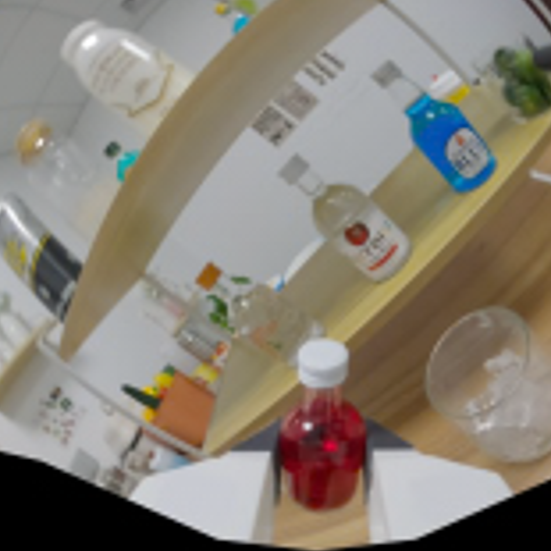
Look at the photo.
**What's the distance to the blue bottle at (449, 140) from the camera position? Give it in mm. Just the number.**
151

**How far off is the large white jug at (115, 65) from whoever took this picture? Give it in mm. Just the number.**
141

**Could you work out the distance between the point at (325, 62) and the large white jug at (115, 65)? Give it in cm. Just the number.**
192.2

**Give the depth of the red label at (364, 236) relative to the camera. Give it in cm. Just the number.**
18.0

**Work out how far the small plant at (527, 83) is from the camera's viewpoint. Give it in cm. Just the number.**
12.1

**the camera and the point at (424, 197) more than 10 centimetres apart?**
yes

